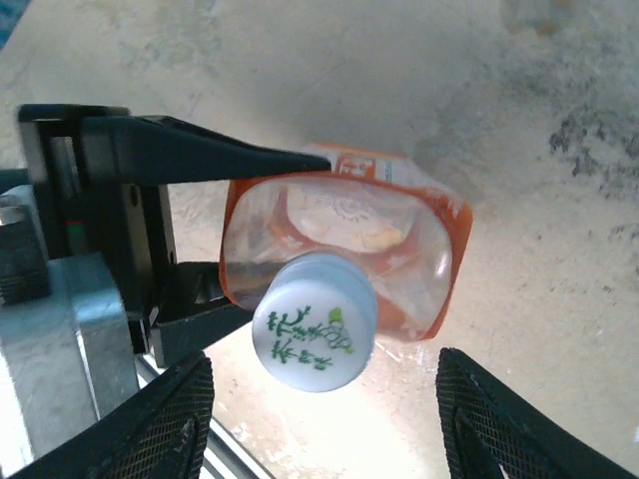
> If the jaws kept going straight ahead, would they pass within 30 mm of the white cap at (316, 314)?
Yes.
